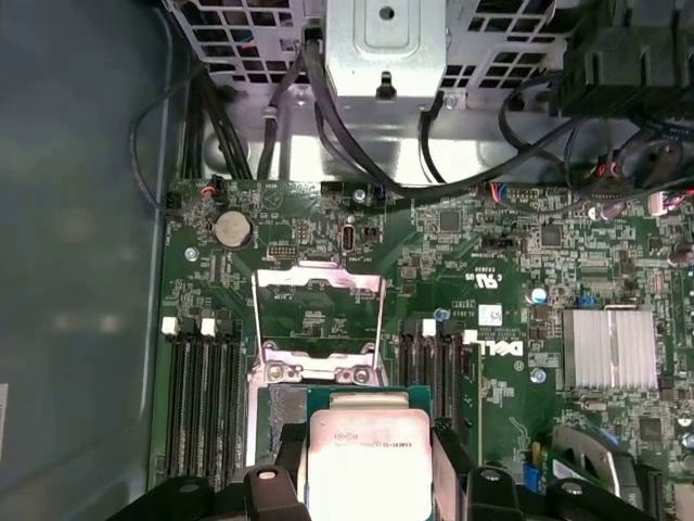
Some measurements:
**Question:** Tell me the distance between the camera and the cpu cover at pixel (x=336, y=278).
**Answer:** 24.2 cm

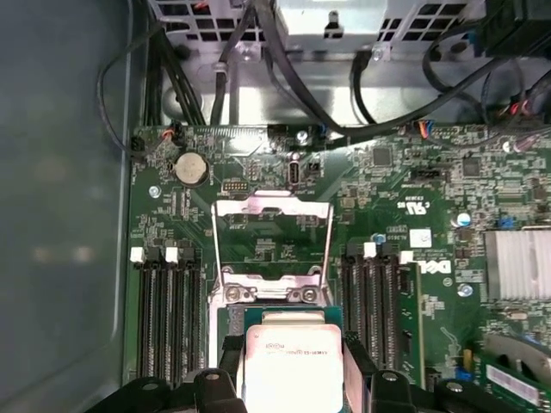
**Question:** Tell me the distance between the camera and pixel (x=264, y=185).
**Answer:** 21.9 cm

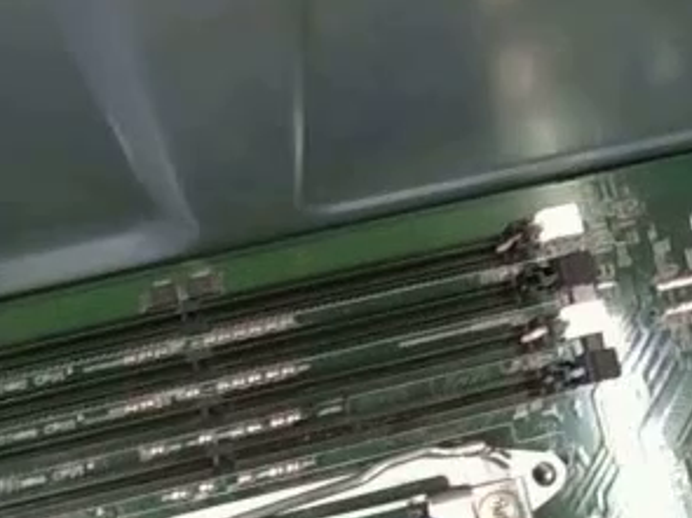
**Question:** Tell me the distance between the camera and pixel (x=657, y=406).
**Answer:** 20.1 cm

